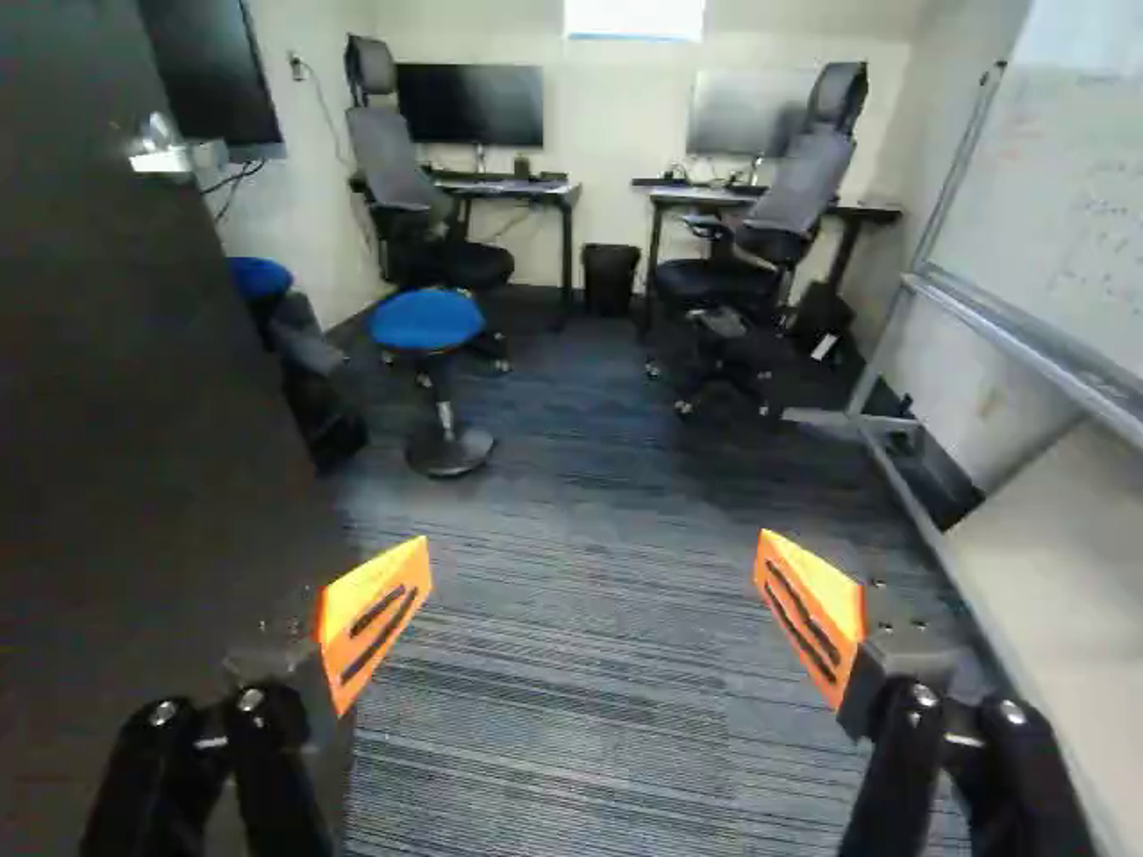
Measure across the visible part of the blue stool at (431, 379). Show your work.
True span ≈ 59.7 cm
Opposite edges: (424, 289), (439, 476)
Apparent span = √((439 - 424)² + (476 - 289)²) = 188 px
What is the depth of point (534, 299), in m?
3.02
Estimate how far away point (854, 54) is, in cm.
212.2
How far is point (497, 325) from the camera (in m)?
2.61
